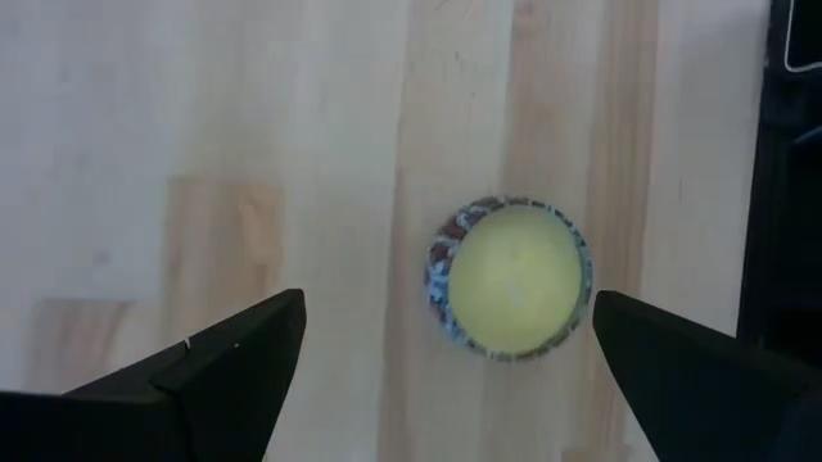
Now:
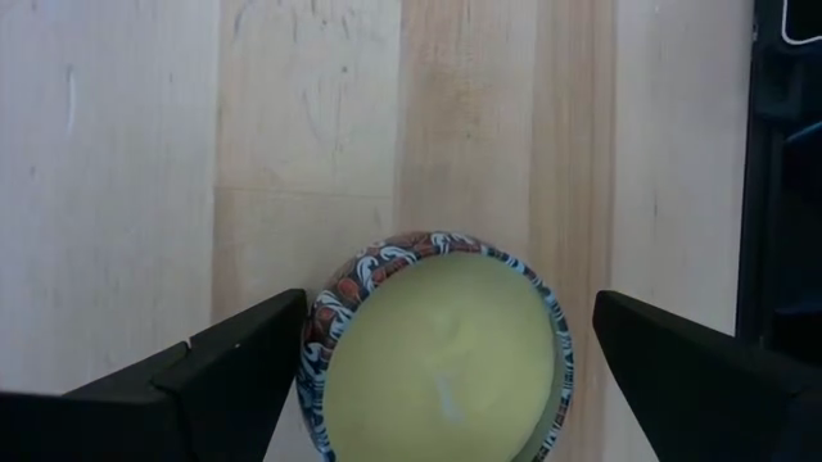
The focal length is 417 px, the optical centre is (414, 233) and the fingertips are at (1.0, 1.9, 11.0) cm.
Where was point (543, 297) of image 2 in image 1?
[578, 242]
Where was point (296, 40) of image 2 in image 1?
[444, 76]
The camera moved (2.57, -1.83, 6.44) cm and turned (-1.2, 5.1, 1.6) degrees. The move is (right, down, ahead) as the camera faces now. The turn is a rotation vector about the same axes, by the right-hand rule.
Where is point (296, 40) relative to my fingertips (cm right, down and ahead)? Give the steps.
In image 1: (444, 76)
Lens distortion: small
Without the rotation = (444, 76) rotated by (1.2, -5.1, -1.6) degrees = (402, 66)
Disparity in x = 402 - 296 = 106 px
Pixels from centre = 402 - 414 = -12 px
Depth = (focal length × move right - pixels from centre × move ahead) / disparity = (417 × 2.57 - (-12) × 6.44) / 106 = (1071.69 - (-77.28)) / 106 = 1148.97 / 106 = 10.8 cm
Right of the camera = (x - centre x) × depth / focal length = (296 - 414) × 10.8 / 417 = -3.1 cm
Down from the camera = (y - centre y) × depth / focal length = (40 - 233) × 10.8 / 417 = -5.0 cm
Offset = (right, down, depth) - fingertips = (-3.1, -5.0, 10.8) - (1.0, 1.9, 11.0) = (-4.1, -6.9, -0.2) cm
If I closed now, would that point be between the fingertips? no
